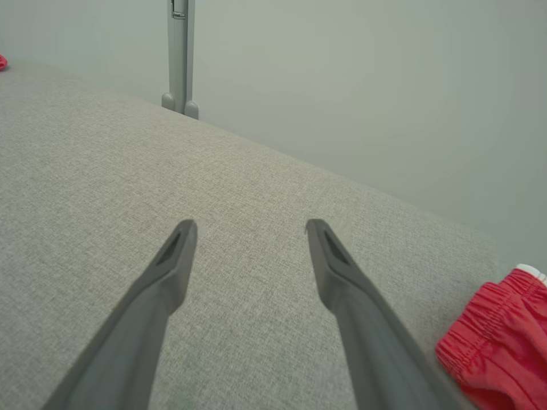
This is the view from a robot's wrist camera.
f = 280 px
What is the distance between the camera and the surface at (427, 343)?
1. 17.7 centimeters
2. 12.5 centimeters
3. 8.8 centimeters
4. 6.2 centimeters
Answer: 1
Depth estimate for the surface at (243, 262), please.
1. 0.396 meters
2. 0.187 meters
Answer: 2
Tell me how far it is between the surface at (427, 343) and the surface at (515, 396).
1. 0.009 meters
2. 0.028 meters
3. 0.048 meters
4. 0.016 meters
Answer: 3
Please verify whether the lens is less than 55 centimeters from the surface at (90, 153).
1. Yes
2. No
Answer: 1
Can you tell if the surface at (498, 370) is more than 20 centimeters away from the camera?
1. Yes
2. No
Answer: 2
